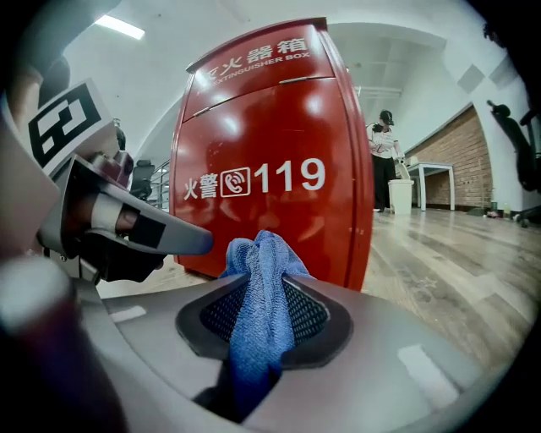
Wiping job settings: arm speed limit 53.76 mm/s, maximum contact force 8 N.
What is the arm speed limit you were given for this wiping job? 53.76 mm/s
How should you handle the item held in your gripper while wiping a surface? Keep a firm grip on it and press it gently and evenly against the surface as you move.
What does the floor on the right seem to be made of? It seems to be made of wood or wood-look planks.
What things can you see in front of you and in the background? Red cabinet, blue cloth, white table, bin, person, brick wall
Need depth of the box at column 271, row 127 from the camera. 14.4 centimeters
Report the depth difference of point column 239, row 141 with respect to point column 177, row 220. 6.8 centimeters
